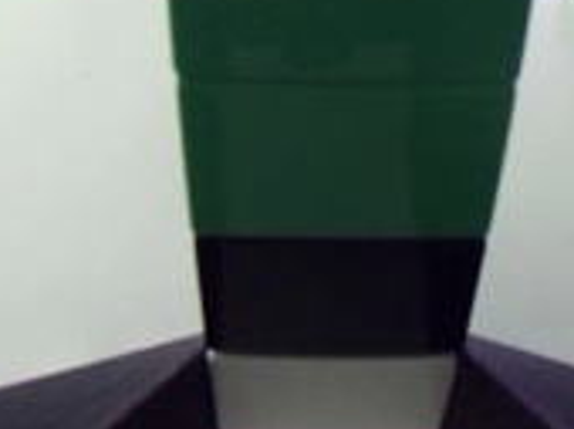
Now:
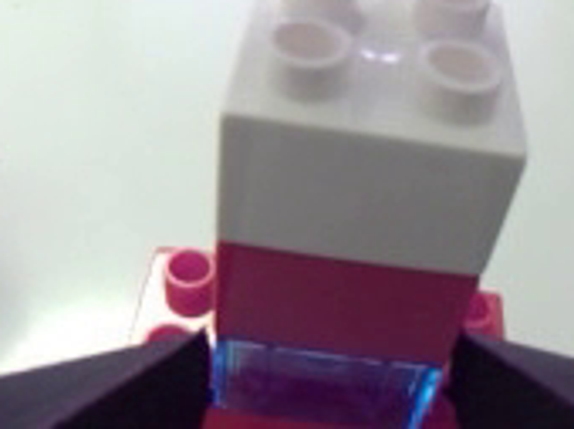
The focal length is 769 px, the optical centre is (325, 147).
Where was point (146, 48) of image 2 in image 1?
hidden
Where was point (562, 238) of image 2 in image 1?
[563, 271]
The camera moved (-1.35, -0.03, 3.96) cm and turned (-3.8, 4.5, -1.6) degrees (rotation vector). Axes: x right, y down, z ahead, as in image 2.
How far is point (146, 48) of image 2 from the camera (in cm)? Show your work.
Match in image 1: hidden, so can't triangulate
Depth: about 31.0 cm
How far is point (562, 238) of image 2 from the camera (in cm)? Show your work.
Match in image 1: (563, 271)
Lens distortion: too large to triangulate
Depth: about 25.7 cm
